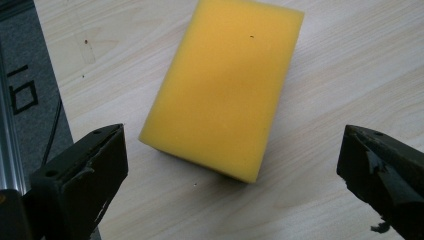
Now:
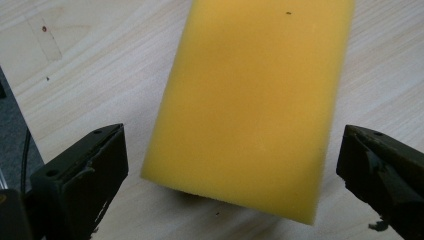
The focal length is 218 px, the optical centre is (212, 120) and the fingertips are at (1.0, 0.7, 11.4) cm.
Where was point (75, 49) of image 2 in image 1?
[105, 56]
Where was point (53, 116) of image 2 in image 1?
[83, 103]
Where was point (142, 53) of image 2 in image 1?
[152, 62]
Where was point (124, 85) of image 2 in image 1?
[137, 84]
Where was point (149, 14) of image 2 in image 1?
[161, 35]
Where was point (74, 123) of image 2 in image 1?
[98, 109]
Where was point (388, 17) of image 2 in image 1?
[340, 45]
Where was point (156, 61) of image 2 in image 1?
[162, 68]
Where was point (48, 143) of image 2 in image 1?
[77, 122]
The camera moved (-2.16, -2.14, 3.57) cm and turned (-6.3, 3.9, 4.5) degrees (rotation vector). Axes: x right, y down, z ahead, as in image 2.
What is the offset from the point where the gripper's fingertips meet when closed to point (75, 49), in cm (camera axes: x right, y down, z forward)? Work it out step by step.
In image 1: (105, 56)
Lens distortion: small
Without the rotation = (105, 56) rotated by (6.3, -3.9, -4.5) degrees = (75, 36)
Disparity in y = 36 − 49 = -13 px
Pixels from centre = 36 − 120 = -84 px
Depth = (focal length × move down − pixels from centre × move ahead) / disparity = (218 × (-2.14) − (-84) × 3.57) / (-13) = (-466.52 − (-299.88)) / (-13) = -166.64 / (-13) = 12.8 cm
Right of the camera = (x − centre x) × depth / focal length = (75 − 212) × 12.8 / 218 = -8.0 cm
Down from the camera = (y − centre y) × depth / focal length = (49 − 120) × 12.8 / 218 = -4.2 cm
From the fingertips = (right, down, depth) − fingertips = (-8.0, -4.2, 12.8) − (1.0, 0.7, 11.4) = (-9.0, -4.9, 1.4) cm
Between the fingers? no
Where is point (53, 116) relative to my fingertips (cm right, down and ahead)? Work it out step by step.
In image 1: (83, 103)
Lens distortion: small
Without the rotation = (83, 103) rotated by (6.3, -3.9, -4.5) degrees = (58, 89)
Disparity in y = 89 − 116 = -27 px
Pixels from centre = 89 − 120 = -31 px
Depth = (focal length × move down − pixels from centre × move ahead) / disparity = (218 × (-2.14) − (-31) × 3.57) / (-27) = (-466.52 − (-110.67)) / (-27) = -355.85 / (-27) = 13.2 cm
Right of the camera = (x − centre x) × depth / focal length = (53 − 212) × 13.2 / 218 = -9.6 cm
Down from the camera = (y − centre y) × depth / focal length = (116 − 120) × 13.2 / 218 = -0.2 cm
From the fingertips = (right, down, depth) − fingertips = (-9.6, -0.2, 13.2) − (1.0, 0.7, 11.4) = (-10.6, -0.9, 1.8) cm
Between the fingers? no
